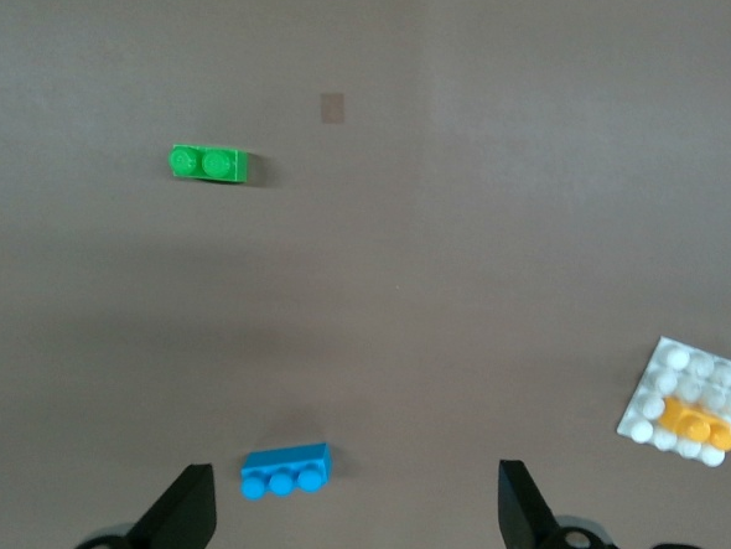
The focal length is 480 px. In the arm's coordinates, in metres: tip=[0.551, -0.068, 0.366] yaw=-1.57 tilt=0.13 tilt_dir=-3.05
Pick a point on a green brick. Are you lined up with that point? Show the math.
Green brick: pixel (210, 164)
Spot straight below the gripper: (375, 272)
Offset right in the image ~ -0.154 m
Offset up in the image ~ 0.119 m
Image right, in the arm's axes = (cos(yaw), sin(yaw)) = (cos(-1.57), sin(-1.57)) = (0.001, -1.000)
Image up, in the arm's axes = (-sin(yaw), cos(yaw)) = (1.000, 0.001)
Move = offset right * image right + offset up * image up = -0.154 * (0.001, -1.000) + 0.119 * (1.000, 0.001) = (0.119, 0.154) m
Target = tip + move = (0.551, -0.068) + (0.119, 0.154) = (0.670, 0.086) m
Distance to move = sqrt(0.119**2 + 0.154**2) = 0.195 m
Lined up (within 0.02 m)? 0.195 >= 0.02, so no
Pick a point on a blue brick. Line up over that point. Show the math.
Blue brick: pixel (284, 471)
Spot straight below the gripper: (375, 272)
Offset right in the image ~ -0.108 m
Offset up in the image ~ -0.215 m
Image right, in the arm's axes = (cos(yaw), sin(yaw)) = (cos(-1.57), sin(-1.57)) = (0.001, -1.000)
Image up, in the arm's axes = (-sin(yaw), cos(yaw)) = (1.000, 0.001)
Move = offset right * image right + offset up * image up = -0.108 * (0.001, -1.000) + (-0.215) * (1.000, 0.001) = (-0.215, 0.108) m
Target = tip + move = (0.551, -0.068) + (-0.215, 0.108) = (0.336, 0.040) m
Distance to move = sqrt((-0.215)**2 + 0.108**2) = 0.241 m
Lined up before the move (within 0.02 m)? 0.241 >= 0.02, so no
